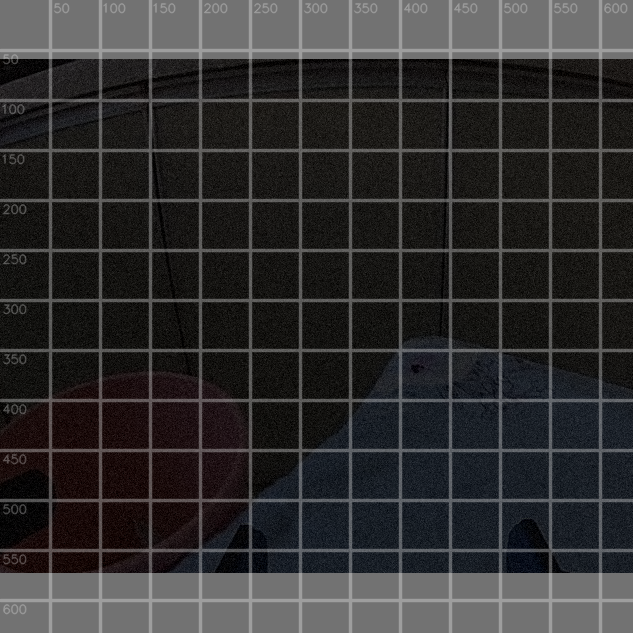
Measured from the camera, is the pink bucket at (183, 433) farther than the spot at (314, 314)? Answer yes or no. no
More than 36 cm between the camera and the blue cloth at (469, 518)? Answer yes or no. no
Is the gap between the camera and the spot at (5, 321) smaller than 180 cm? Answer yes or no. yes
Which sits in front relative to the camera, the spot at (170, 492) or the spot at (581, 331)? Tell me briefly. The spot at (170, 492).
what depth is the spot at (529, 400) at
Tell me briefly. Roughly 35.5 cm.
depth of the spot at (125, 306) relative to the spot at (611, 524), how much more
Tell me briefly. Estimated 51.3 cm.
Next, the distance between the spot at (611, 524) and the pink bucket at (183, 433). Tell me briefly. roughly 34.4 cm
